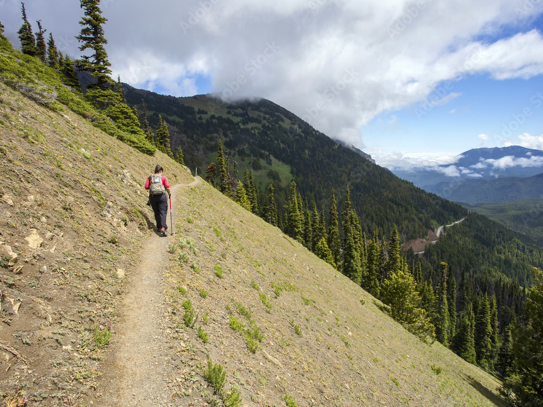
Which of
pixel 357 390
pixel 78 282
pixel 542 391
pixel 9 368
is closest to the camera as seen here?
pixel 9 368

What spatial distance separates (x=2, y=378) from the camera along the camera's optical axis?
3994 mm

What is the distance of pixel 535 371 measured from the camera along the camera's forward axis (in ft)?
64.7

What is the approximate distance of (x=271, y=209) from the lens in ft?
260

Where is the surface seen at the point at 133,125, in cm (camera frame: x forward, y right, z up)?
(2867, -1538, 875)

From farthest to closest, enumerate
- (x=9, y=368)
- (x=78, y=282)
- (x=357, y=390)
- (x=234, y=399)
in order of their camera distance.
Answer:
(x=357, y=390) → (x=78, y=282) → (x=234, y=399) → (x=9, y=368)

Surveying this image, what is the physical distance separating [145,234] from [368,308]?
24744 mm

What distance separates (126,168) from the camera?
57.9ft

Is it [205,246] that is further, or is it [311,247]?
[311,247]

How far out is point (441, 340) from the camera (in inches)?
2726

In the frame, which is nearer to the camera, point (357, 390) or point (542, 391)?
point (357, 390)

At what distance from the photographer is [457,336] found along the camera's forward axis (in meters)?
66.9

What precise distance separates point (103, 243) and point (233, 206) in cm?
2184

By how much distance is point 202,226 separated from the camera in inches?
630

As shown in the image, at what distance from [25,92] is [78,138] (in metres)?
4.63

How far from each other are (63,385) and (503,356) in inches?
4012

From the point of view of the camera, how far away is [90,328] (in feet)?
19.0

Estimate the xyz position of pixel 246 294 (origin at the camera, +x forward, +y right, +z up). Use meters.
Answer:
(11.20, -1.06, -4.05)

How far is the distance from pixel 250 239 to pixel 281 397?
45.5 feet

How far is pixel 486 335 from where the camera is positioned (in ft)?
234

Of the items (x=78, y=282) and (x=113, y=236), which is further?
(x=113, y=236)

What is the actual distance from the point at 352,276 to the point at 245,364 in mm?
56104

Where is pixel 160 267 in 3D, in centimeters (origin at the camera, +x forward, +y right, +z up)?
(923, -399, -233)
